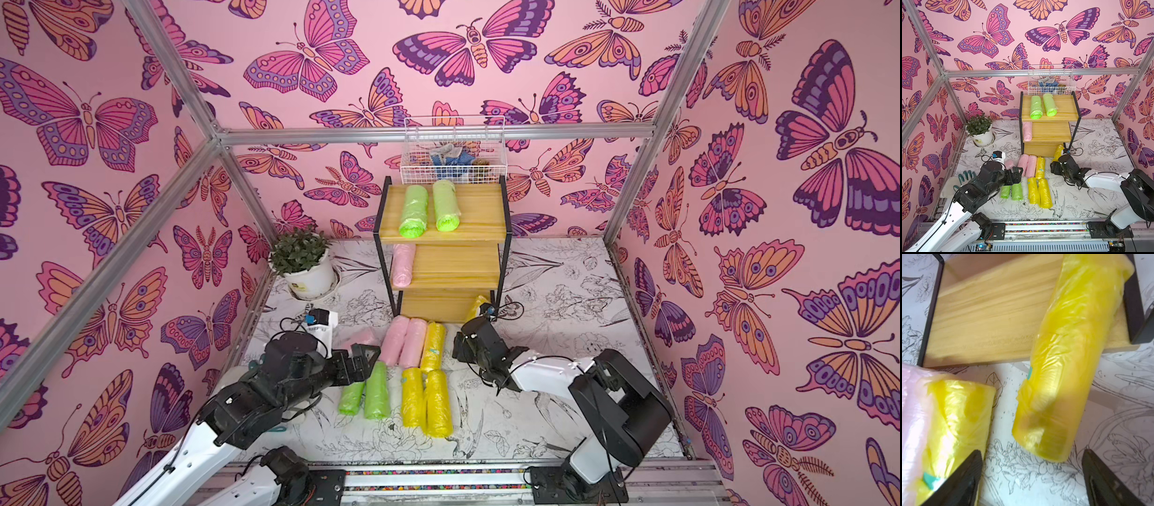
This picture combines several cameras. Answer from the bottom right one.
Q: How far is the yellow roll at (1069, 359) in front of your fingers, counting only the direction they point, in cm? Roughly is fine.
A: Around 3 centimetres.
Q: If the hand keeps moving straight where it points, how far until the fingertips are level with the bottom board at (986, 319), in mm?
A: Around 140 millimetres.
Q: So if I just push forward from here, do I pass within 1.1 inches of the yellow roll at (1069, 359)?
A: No.
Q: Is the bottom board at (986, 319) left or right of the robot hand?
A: Left.
